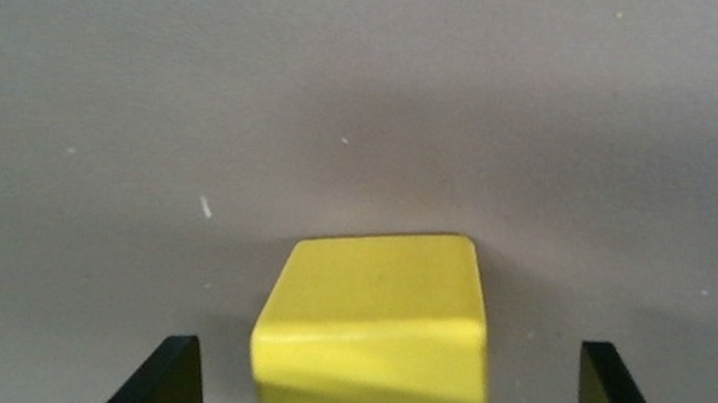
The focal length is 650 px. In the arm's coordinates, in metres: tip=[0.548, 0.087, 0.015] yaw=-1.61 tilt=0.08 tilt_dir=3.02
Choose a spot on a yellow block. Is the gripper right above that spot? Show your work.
Yellow block: at (372, 388)
Where the gripper would land: (396, 356)
Offset right in the image ≈ -0.002 m
Offset up in the image ≈ 0.012 m, after correcting for the viewing angle (in raw pixels, the point is below the landing spot)
Image right, in the arm's axes = (cos(yaw), sin(yaw)) = (cos(-1.61), sin(-1.61)) = (-0.039, -0.999)
Image up, in the arm's axes = (-sin(yaw), cos(yaw)) = (0.999, -0.039)
Move = offset right × image right + offset up × image up = -0.002 × (-0.039, -0.999) + 0.012 × (0.999, -0.039) = (0.012, 0.002) m
Target = tip + move = (0.548, 0.087) + (0.012, 0.002) = (0.560, 0.089) m
Length of the move = √(0.012² + 0.002²) = 0.012 m
Lined up (within 0.02 m)? 0.012 < 0.02, so yes
